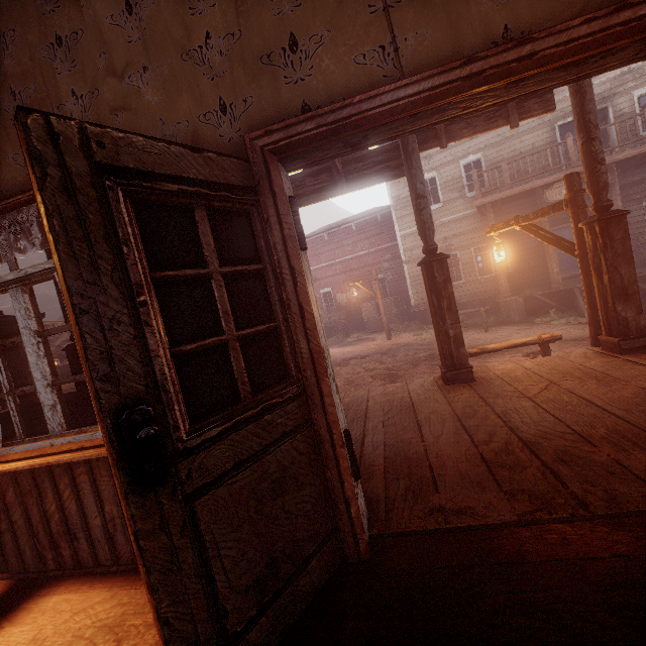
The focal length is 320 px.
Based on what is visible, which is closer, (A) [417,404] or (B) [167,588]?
(B) [167,588]

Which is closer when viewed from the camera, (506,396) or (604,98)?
(506,396)

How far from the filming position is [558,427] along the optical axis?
2.58 metres

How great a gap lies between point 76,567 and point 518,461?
3.11 m

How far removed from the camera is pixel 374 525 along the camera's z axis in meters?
1.96

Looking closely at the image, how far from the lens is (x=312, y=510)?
5.40ft

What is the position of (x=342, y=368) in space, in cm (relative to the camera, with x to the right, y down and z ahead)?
(69, 162, 1138)

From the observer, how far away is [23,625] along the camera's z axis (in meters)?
1.85

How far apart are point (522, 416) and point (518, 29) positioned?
2.77 m

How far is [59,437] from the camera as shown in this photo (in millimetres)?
2121

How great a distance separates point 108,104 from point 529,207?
16268mm

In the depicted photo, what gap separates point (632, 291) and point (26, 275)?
5.70 m

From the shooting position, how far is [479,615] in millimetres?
1340

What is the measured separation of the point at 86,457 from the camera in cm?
196

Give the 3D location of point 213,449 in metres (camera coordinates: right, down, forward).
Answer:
(-0.44, 0.51, 1.30)

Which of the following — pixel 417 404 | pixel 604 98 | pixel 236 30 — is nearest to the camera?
pixel 236 30

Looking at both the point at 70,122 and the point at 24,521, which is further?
the point at 24,521

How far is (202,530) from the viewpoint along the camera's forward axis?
4.01 feet

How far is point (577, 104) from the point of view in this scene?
3.73 meters

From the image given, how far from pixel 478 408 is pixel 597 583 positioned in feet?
6.47

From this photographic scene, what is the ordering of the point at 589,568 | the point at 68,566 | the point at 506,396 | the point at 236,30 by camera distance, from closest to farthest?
the point at 589,568, the point at 236,30, the point at 68,566, the point at 506,396

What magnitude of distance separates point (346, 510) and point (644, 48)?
2638 millimetres

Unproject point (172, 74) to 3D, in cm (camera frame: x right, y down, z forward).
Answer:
(-83, -136, 177)
